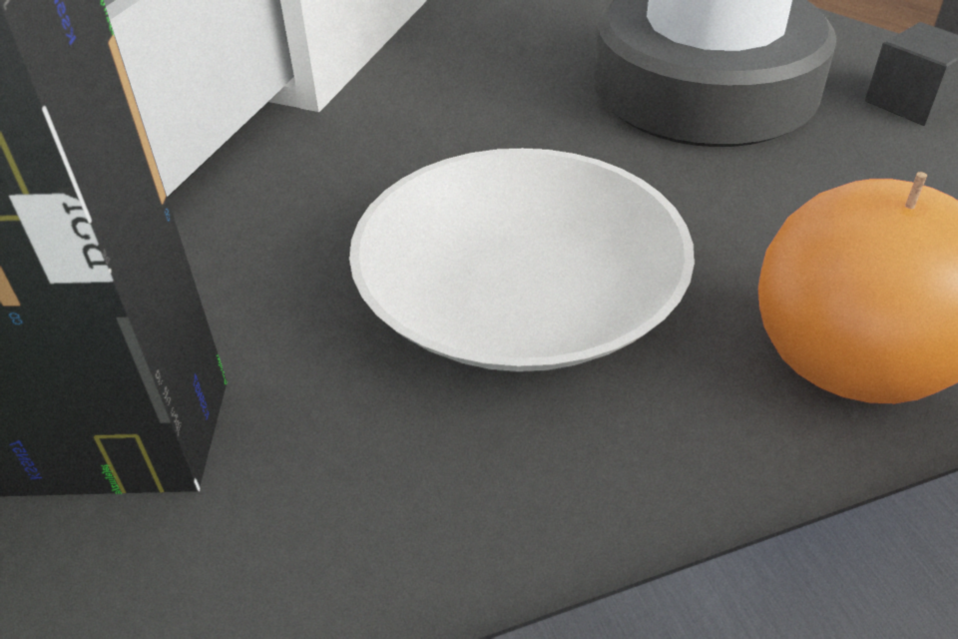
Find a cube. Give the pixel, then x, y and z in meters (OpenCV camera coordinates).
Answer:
(916,74), at (0.185, -0.104, 0.373)

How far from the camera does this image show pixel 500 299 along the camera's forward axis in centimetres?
30.1

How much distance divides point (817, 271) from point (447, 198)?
0.455 ft

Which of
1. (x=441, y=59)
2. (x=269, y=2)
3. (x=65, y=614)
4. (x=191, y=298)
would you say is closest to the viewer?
(x=65, y=614)

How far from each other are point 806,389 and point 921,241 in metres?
0.062

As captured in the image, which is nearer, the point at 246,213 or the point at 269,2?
the point at 246,213

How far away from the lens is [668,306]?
0.267 metres

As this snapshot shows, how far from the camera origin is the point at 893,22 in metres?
2.307

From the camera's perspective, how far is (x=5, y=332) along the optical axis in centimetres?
20.6

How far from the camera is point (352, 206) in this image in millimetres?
349

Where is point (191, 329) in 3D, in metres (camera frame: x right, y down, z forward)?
(-0.081, 0.003, 0.247)

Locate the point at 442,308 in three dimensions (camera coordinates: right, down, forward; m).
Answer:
(-0.012, -0.004, 0.298)

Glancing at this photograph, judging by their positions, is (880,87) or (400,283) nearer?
(400,283)

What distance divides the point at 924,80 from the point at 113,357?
337 mm

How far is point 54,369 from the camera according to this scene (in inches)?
8.46

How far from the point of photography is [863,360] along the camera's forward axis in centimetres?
23.7

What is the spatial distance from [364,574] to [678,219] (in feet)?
0.510

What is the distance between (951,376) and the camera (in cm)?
24.0
